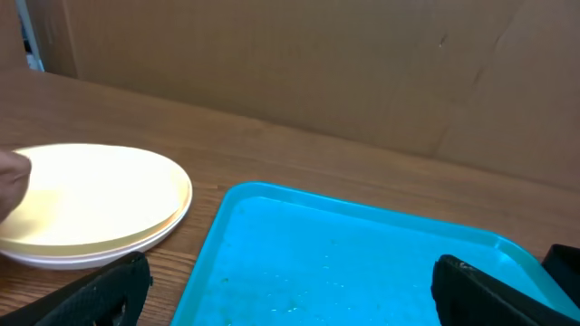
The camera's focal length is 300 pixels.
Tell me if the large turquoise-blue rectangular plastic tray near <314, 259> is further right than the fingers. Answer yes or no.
yes

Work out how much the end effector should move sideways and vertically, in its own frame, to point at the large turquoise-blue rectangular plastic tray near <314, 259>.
0.026 m right, then 0.161 m down

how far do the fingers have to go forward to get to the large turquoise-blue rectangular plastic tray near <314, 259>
roughly 0.170 m

